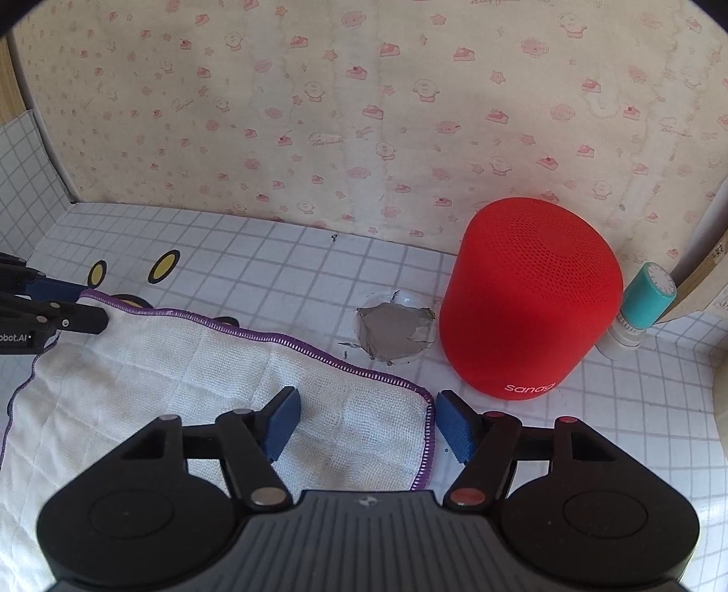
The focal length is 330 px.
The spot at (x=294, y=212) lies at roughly 23.9 cm from the camera.
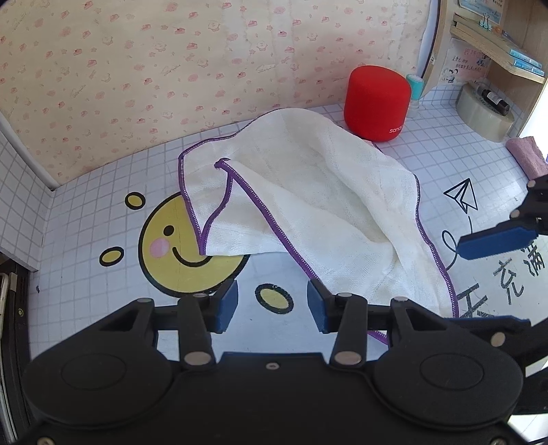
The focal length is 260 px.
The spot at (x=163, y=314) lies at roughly 9.0 cm from the camera.
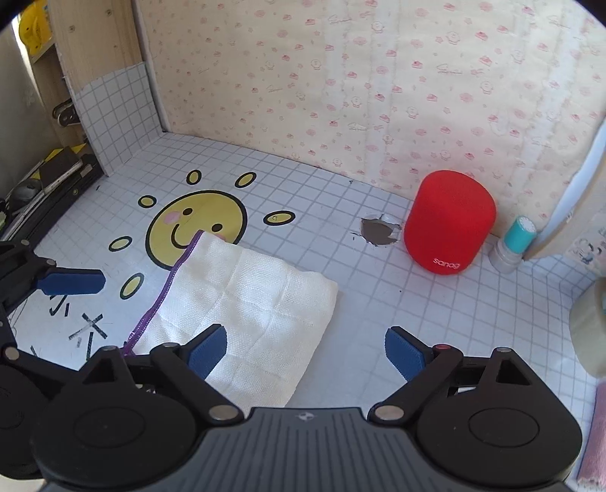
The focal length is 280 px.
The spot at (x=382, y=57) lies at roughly 20.4 cm from the camera.
